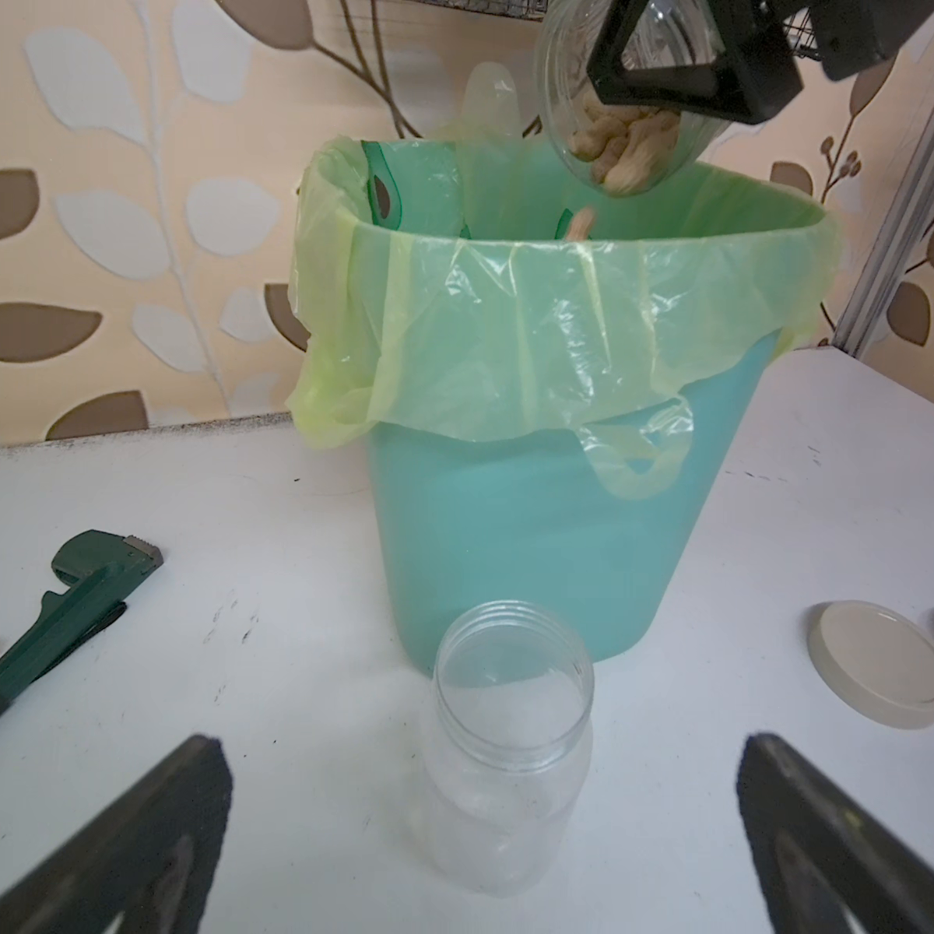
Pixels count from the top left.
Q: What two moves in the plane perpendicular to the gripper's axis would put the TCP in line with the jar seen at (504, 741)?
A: right by 0.7 centimeters; down by 7.9 centimeters
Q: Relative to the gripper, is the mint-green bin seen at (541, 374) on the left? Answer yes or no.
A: no
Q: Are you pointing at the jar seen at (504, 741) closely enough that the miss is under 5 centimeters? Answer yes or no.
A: no
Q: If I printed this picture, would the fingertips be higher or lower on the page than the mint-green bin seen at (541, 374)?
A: lower
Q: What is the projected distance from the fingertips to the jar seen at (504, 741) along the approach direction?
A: about 6.2 centimeters
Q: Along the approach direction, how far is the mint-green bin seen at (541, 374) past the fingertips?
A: about 10.0 centimeters
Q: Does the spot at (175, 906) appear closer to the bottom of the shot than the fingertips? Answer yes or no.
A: yes
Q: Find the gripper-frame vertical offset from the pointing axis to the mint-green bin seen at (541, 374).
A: up by 3.7 centimeters
